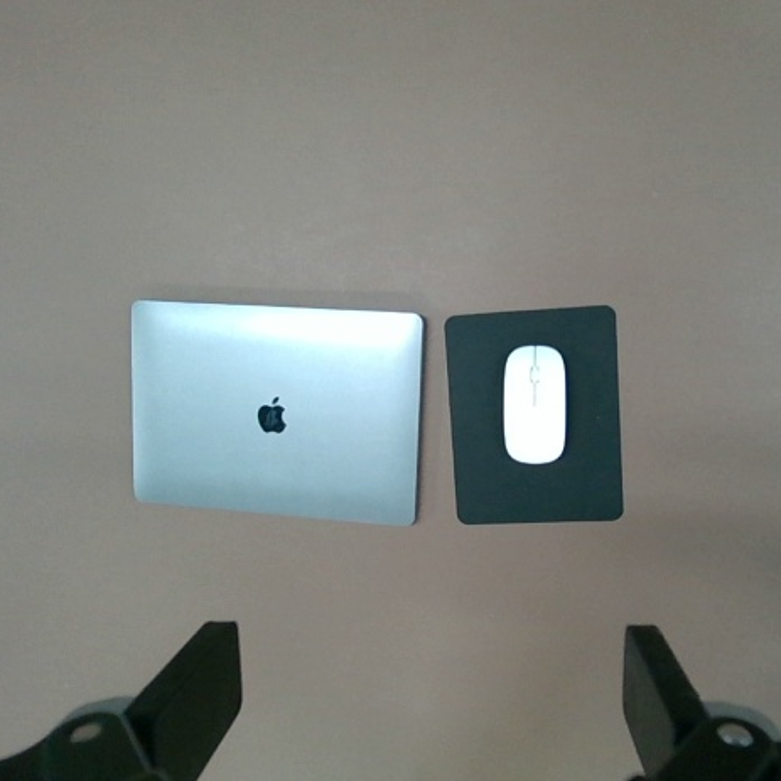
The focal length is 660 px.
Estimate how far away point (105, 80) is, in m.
0.65
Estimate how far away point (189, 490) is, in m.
0.68
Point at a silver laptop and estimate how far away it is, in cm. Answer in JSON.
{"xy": [274, 409], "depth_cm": 66.0}
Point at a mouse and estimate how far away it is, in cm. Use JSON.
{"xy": [532, 370], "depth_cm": 61.7}
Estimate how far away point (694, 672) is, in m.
0.65
